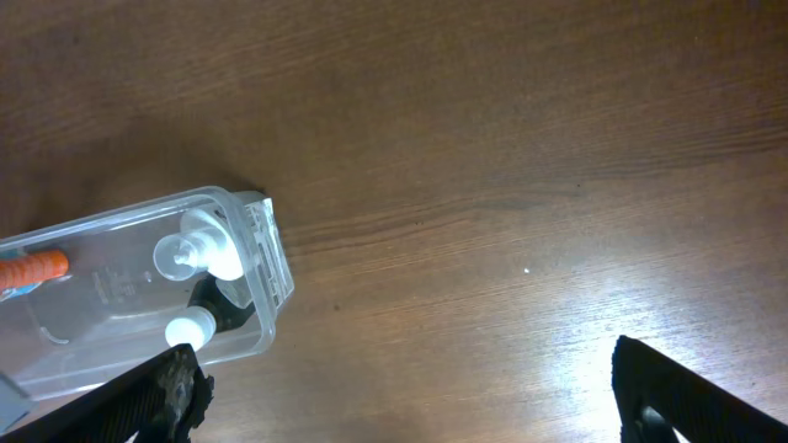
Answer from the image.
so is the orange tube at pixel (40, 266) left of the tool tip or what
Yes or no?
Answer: Yes
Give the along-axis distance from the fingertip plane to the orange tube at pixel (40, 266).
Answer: 254 millimeters more.
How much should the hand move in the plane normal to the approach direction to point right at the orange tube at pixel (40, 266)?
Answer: It's 339 millimeters left and 128 millimeters down in the gripper's frame.
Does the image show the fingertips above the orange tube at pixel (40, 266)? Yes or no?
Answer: No.
